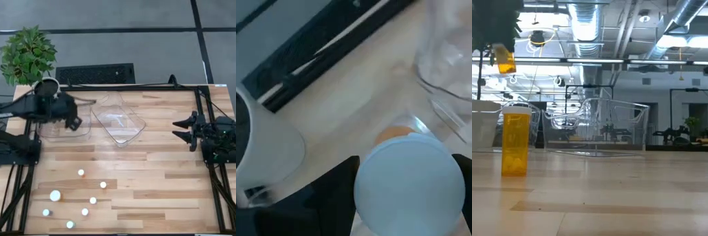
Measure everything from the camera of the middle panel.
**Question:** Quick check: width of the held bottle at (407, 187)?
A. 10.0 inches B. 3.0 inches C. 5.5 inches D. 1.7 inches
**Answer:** D.

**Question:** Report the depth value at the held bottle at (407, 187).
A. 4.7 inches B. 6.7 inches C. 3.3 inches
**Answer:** C.

